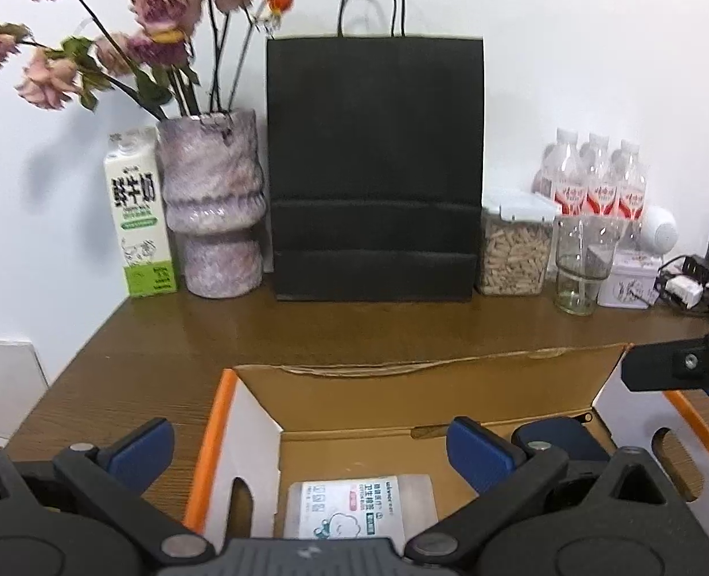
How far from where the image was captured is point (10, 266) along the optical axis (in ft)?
2.091

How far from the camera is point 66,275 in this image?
649mm

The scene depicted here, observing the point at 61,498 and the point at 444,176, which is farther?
the point at 444,176

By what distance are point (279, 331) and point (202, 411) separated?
15.0 centimetres

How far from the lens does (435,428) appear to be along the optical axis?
0.327m

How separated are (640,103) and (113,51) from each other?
757mm

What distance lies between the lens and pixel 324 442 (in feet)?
1.032

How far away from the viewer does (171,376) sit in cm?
39.2

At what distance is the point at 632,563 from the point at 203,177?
504 mm

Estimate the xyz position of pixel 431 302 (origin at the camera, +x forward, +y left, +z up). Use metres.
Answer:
(0.540, -0.098, -0.017)

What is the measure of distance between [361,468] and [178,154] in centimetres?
39.4

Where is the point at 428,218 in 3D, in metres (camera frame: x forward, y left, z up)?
(0.503, -0.089, 0.083)

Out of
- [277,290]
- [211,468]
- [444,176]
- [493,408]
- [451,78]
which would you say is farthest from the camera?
[277,290]

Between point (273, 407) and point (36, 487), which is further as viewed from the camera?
point (273, 407)

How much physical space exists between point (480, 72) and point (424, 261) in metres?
0.239

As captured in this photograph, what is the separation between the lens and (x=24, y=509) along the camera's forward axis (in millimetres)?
51

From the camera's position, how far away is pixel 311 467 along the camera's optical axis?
290 millimetres

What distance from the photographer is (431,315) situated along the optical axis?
0.511 metres

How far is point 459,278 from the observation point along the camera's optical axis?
0.528 m

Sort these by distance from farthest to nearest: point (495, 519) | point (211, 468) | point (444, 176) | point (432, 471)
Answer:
point (444, 176)
point (432, 471)
point (211, 468)
point (495, 519)

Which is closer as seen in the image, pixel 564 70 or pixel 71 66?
pixel 71 66

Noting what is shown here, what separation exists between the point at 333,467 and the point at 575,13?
670mm

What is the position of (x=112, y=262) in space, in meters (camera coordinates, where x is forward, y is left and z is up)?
(0.641, 0.406, 0.048)
